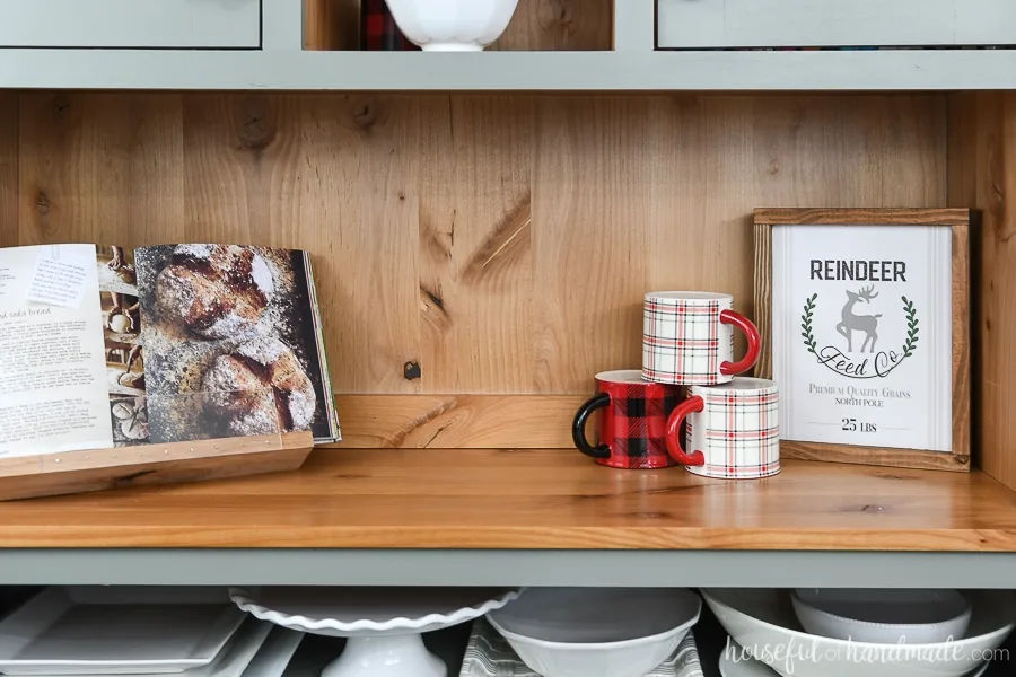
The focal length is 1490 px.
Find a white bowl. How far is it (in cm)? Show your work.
Pixel: (883, 615)
Edges: (795, 610), (969, 617)
Apparent span = sqrt((969 - 795)^2 + (617 - 610)^2) = 174 px
Actual span ≈ 19.5 cm
Distance from the camera = focal length * actual span / apparent span = 1490 * 19.5 / 174 = 167.0 cm
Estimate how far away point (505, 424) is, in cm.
185.7
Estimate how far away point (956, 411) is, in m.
1.716
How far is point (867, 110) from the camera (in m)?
1.819
